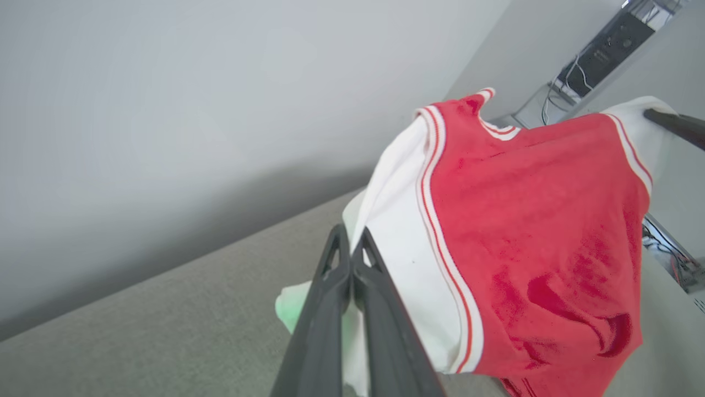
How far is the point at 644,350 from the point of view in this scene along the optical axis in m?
0.35

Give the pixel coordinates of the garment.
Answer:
[529,231]

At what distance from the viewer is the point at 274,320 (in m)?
0.20
